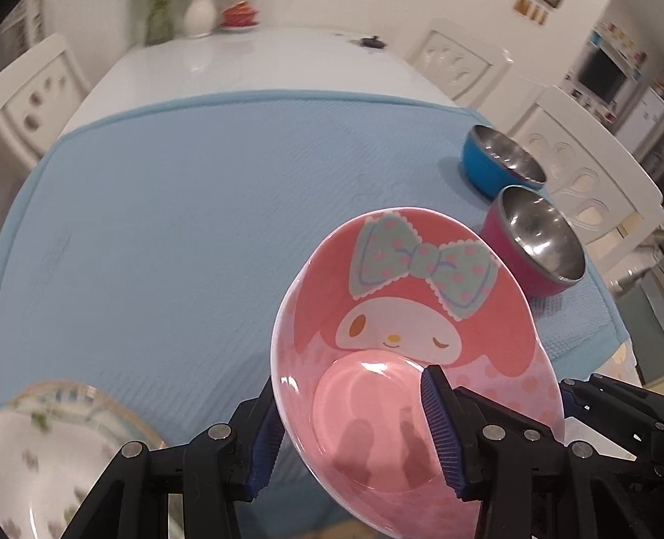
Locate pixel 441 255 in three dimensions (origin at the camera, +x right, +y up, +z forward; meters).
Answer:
(0.049, 0.007, 0.132)

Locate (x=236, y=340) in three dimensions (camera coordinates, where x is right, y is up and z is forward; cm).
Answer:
(-6.6, -4.7, 19.9)

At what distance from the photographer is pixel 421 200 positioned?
0.316 m

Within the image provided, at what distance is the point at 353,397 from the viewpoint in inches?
5.51

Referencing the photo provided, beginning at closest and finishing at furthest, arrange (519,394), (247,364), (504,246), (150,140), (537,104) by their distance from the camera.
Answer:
(519,394) → (247,364) → (504,246) → (150,140) → (537,104)

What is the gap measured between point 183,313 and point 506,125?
656 millimetres

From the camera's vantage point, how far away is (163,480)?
6.0cm

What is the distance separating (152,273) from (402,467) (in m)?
0.217

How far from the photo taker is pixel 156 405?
0.163 meters

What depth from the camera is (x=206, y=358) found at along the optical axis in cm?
18.8

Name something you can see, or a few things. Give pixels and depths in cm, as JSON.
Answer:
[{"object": "pink cartoon bowl", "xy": [410, 339], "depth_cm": 15.2}, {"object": "blue mat", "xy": [168, 219], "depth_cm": 24.4}]

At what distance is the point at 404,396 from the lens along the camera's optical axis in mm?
143

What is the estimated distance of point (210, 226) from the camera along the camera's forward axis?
24.8 cm

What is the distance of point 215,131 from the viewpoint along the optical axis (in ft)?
1.058

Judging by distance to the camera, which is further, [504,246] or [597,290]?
[597,290]

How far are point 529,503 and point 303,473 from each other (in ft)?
0.489

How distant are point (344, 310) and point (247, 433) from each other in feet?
0.235

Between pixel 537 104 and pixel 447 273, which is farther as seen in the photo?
pixel 537 104
